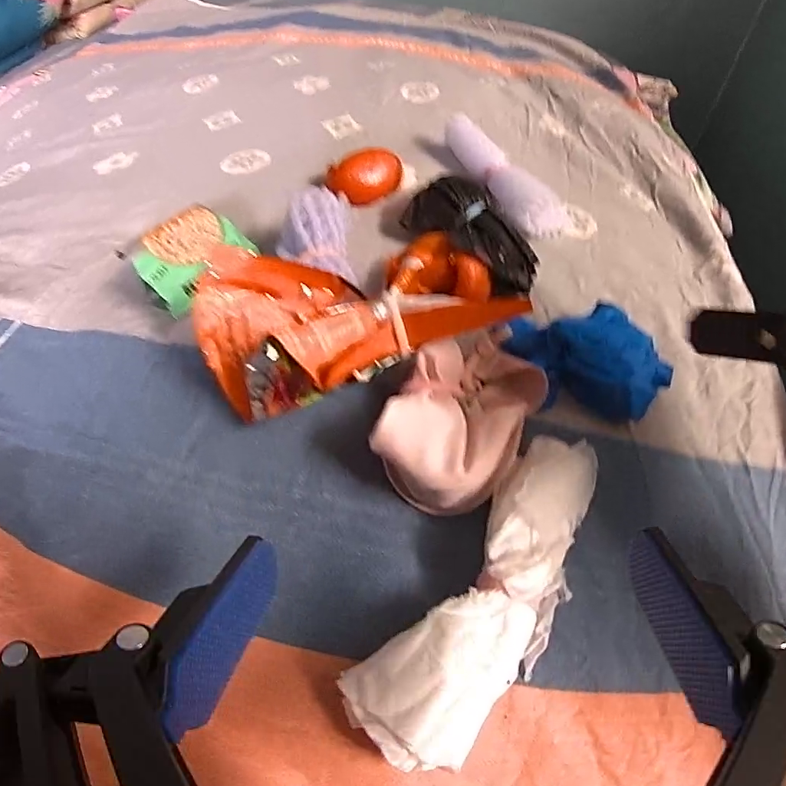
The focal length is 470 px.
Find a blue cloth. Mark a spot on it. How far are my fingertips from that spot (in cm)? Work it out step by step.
Where the fingertips would meet: at (451, 533), depth ≈ 13.1 cm
Blue cloth: at (598, 355), depth ≈ 23.7 cm
Ahead = object depth - fingertip depth = 23.7 - 13.1 = 10.6 cm
Right of the fingertips ≈ 7.6 cm
Down from the fingertips ≈ -6.3 cm
Total distance = √(ahead² + right² + down²) = √(10.6² + 7.6² + (-6.3)²) = 14.5 cm
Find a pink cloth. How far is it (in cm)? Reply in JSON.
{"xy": [453, 425], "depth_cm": 18.3}
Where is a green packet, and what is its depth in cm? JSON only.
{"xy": [183, 257], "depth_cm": 22.0}
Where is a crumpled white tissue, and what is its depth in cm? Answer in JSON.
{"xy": [488, 625], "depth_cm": 14.5}
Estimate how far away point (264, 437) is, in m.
0.202
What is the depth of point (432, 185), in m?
0.303
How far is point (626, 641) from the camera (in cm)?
17.9
